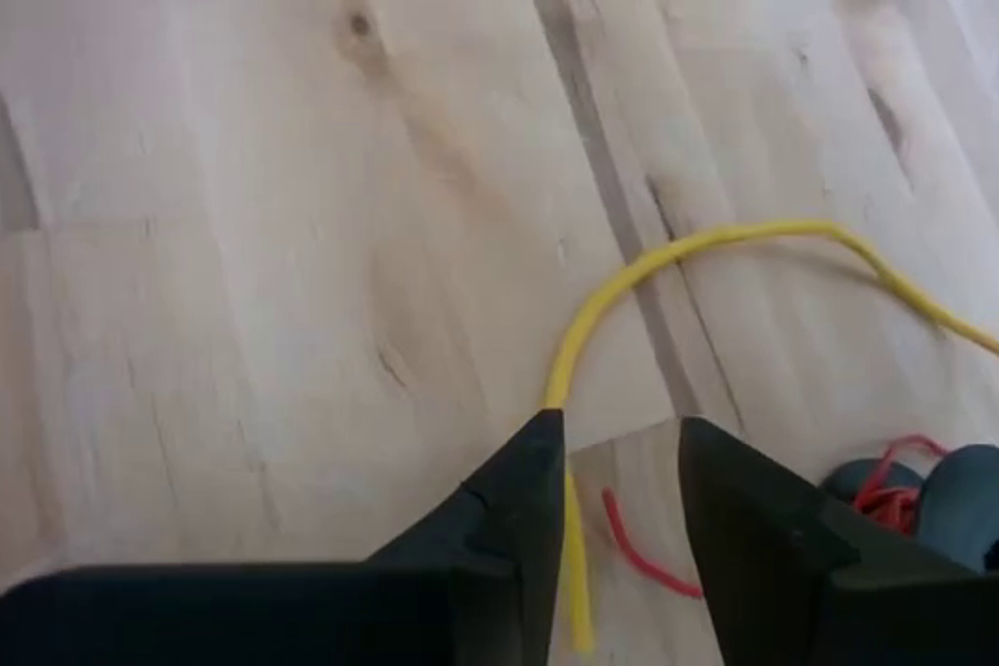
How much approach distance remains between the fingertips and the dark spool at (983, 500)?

Estimated 0.7 in.

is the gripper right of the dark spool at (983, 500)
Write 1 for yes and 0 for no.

0

